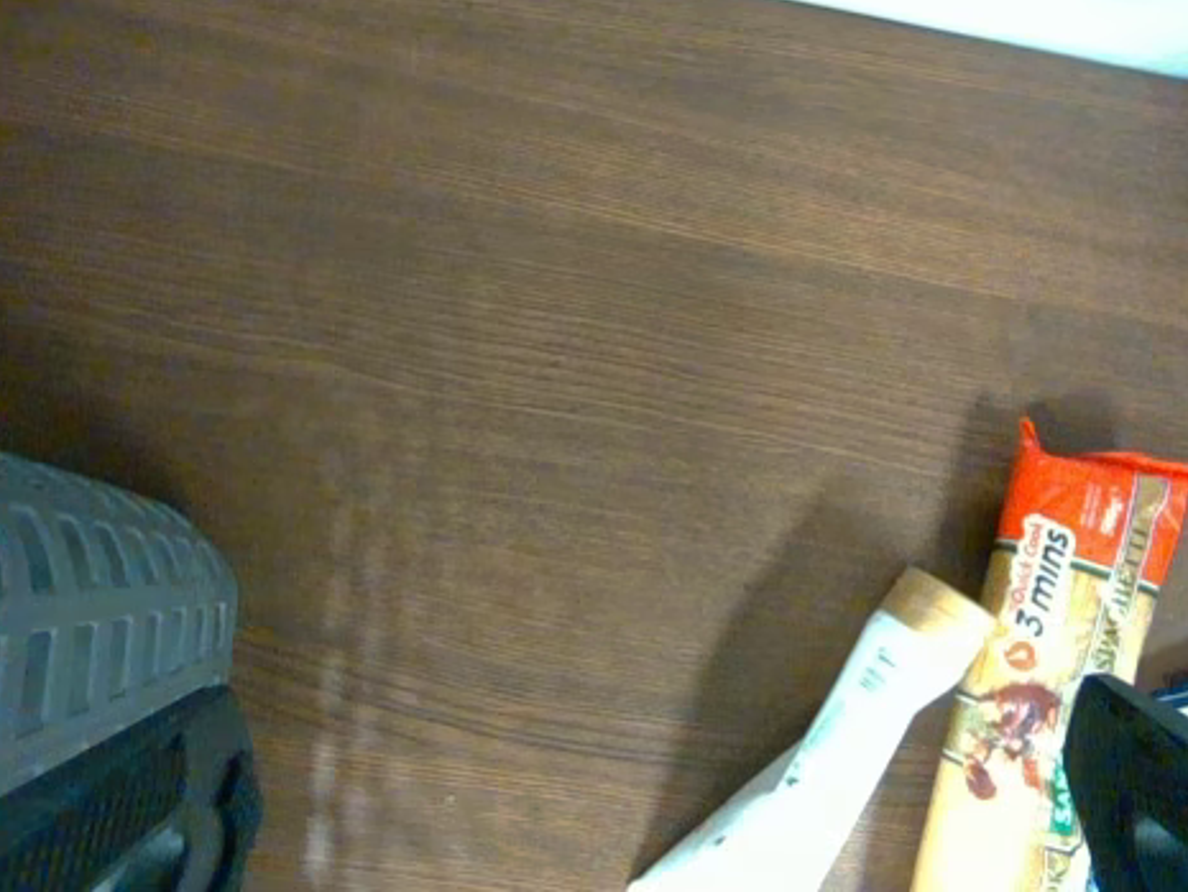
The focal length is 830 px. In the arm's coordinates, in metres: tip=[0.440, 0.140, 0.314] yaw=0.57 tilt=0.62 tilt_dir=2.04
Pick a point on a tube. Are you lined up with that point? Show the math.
Tube: pixel (767, 842)
Spot straight below the gripper: (612, 601)
Error right in the image ≈ 0.072 m
Error up in the image ≈ -0.107 m
Image right, in the arm's axes = (cos(yaw), sin(yaw)) = (cos(0.57), sin(0.57)) = (0.842, 0.540)
Image up, in the arm's axes = (-sin(yaw), cos(yaw)) = (-0.540, 0.842)
Move = error right × image right + error up × image up = 0.072 × (0.842, 0.540) + (-0.107) × (-0.540, 0.842) = (0.118, -0.051) m
Goal = tip + move = (0.440, 0.140) + (0.118, -0.051) = (0.558, 0.089) m
Length of the move = √(0.118² + (-0.051)²) = 0.129 m
Lined up (within 0.02 m)? 0.129 ≥ 0.02, so no
